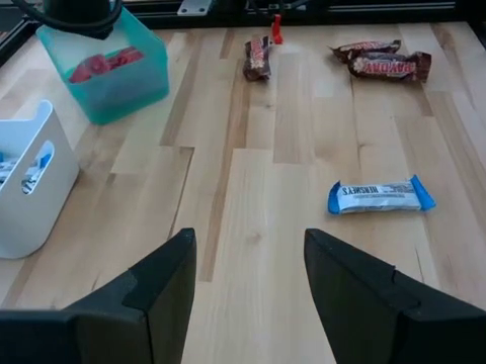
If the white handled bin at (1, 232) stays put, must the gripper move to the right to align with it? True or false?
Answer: False.
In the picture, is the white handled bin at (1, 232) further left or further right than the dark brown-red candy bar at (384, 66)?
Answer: Left.
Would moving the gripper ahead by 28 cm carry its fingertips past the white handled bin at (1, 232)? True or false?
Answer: True.
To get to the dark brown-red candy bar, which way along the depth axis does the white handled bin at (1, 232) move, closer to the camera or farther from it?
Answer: Farther.
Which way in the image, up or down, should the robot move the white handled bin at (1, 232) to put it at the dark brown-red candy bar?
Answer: Up.
